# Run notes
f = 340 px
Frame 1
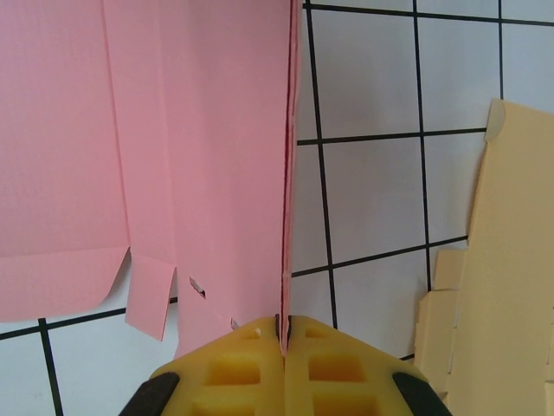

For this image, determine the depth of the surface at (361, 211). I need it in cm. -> Around 28.2 cm
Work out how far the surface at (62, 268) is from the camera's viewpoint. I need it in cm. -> Around 20.5 cm
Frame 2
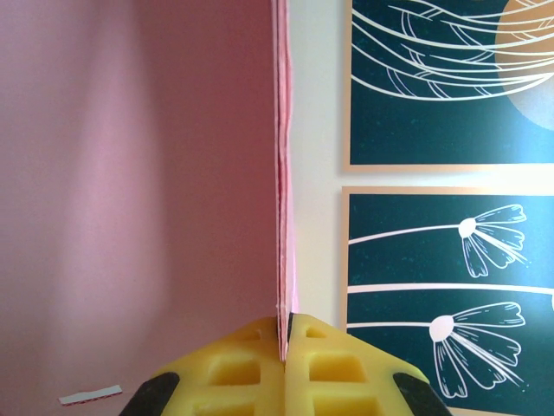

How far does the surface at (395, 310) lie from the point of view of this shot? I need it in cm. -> Around 50.2 cm
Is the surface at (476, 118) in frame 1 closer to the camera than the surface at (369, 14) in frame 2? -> Yes
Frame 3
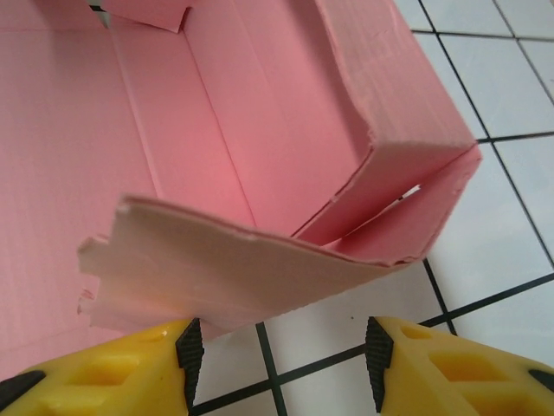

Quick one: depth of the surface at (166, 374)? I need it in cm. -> Around 7.1 cm
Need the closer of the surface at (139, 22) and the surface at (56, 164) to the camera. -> The surface at (56, 164)
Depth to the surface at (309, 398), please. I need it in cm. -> Around 14.3 cm
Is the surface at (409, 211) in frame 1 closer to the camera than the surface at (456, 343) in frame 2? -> Yes
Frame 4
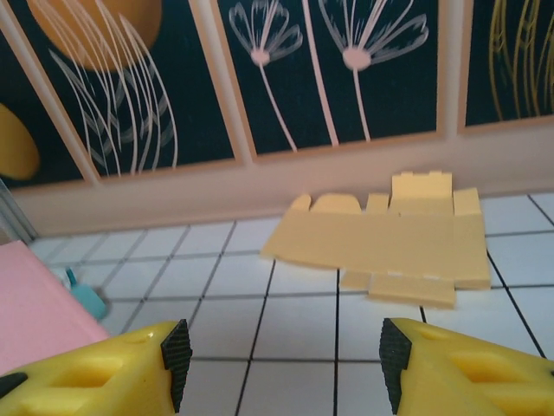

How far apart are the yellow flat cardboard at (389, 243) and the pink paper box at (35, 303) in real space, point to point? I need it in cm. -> Around 45.4 cm
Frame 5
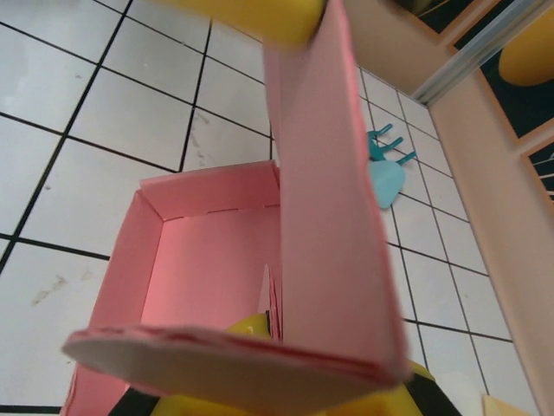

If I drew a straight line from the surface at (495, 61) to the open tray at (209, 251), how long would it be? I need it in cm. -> Around 74.6 cm
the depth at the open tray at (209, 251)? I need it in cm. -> Around 24.6 cm
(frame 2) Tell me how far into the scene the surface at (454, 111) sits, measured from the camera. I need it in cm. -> Around 47.9 cm
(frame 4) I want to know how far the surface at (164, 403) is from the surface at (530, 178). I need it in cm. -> Around 67.1 cm
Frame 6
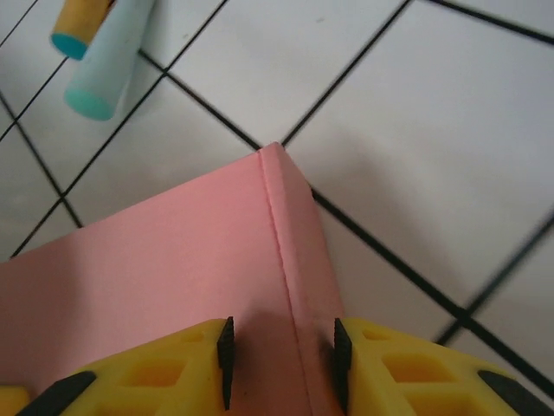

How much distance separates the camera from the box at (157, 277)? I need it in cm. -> Around 11.4 cm
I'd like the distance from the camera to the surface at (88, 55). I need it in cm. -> Around 18.7 cm
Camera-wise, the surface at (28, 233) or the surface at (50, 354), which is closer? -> The surface at (50, 354)
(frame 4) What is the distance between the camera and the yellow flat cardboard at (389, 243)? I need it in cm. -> Around 51.4 cm
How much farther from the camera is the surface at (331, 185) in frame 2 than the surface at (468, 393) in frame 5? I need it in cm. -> 12.8 cm
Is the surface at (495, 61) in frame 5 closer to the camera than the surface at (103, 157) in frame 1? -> No
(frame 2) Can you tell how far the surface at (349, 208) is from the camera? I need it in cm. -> Around 51.1 cm
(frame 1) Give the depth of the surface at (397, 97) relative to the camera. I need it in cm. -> Around 28.6 cm
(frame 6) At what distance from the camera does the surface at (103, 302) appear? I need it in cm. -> Around 12.1 cm
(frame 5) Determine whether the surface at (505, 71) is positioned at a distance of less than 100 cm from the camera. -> Yes
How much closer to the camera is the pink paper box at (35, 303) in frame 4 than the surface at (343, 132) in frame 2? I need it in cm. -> 34.9 cm
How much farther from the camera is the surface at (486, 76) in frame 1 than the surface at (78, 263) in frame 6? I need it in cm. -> 18.5 cm
